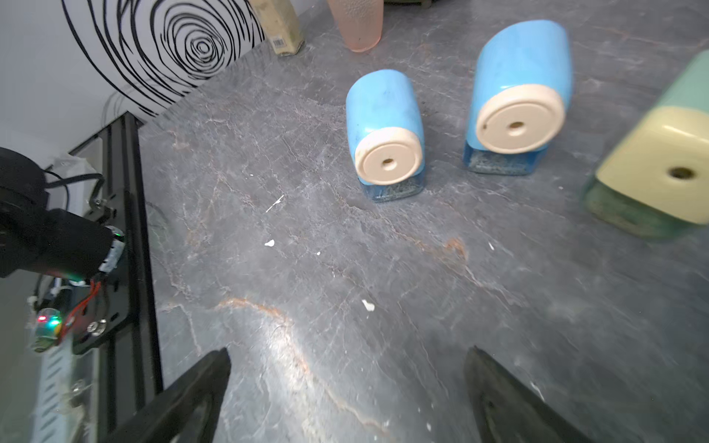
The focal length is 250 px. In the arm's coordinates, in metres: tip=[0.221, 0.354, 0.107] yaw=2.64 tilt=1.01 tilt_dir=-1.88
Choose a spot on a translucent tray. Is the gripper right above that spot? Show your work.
Translucent tray: at (391, 189)
Spot straight below the gripper: (387, 367)
Offset right in the picture ≈ 0.016 m
Offset up in the picture ≈ 0.124 m
Picture right, in the arm's axes = (cos(yaw), sin(yaw)) = (cos(2.64), sin(2.64)) = (-0.877, 0.481)
Picture up, in the arm's axes = (-sin(yaw), cos(yaw)) = (-0.481, -0.877)
Move = offset right * picture right + offset up * picture up = 0.016 * (-0.877, 0.481) + 0.124 * (-0.481, -0.877) = (-0.074, -0.101) m
Goal = tip + move = (0.221, 0.354) + (-0.074, -0.101) = (0.147, 0.253) m
Distance to move = sqrt((-0.074)^2 + (-0.101)^2) = 0.125 m
Lined up (within 0.02 m)? 0.125 >= 0.02, so no
